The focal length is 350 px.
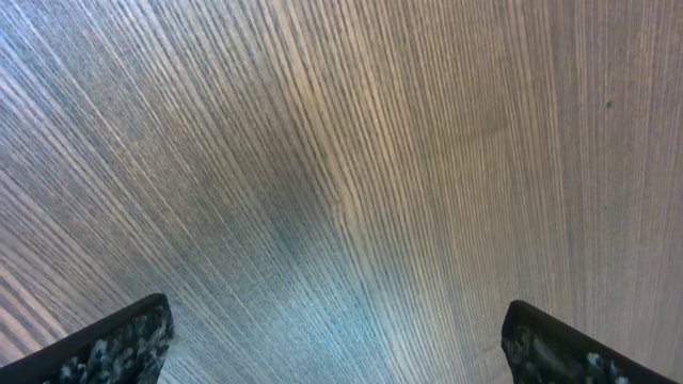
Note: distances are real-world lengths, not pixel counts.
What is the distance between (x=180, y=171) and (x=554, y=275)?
0.808 ft

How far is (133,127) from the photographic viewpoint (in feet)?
0.41

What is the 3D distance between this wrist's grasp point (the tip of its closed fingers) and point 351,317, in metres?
0.10

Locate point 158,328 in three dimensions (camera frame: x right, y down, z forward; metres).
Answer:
(-0.047, 0.035, 0.089)

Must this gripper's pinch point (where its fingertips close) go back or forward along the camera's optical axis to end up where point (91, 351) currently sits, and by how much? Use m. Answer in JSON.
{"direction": "back", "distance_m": 0.030}

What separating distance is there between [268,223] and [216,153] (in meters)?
0.04

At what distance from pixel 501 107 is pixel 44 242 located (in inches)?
8.09

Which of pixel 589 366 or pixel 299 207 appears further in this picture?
pixel 299 207

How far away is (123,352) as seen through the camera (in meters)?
0.07

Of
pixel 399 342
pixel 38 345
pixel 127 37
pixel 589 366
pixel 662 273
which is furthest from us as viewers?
pixel 662 273

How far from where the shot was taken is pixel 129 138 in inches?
4.89

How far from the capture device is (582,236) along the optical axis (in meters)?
0.23

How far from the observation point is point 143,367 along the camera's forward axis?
0.272ft

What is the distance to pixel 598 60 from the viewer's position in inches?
7.16

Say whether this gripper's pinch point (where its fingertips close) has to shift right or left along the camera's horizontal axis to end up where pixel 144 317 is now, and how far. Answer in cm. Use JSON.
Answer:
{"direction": "left", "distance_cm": 4.6}

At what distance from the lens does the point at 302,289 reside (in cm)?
17.4

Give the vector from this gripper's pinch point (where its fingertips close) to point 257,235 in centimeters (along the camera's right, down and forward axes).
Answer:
(-3.7, -1.5, 6.0)

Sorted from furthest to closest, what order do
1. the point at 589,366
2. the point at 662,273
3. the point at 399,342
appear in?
the point at 662,273 → the point at 399,342 → the point at 589,366

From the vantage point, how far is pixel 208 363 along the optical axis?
0.565ft

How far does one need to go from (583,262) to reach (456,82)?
18.1 centimetres

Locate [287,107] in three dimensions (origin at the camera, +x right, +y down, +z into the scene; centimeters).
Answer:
(-2.2, -3.4, 13.8)

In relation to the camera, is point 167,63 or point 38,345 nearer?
point 167,63

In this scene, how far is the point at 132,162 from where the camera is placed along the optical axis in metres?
0.13

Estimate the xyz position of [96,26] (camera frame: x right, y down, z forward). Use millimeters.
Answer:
(-78, -53, 109)

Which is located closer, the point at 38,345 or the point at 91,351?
the point at 91,351

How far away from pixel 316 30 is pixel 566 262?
0.23m

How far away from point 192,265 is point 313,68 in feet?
0.32
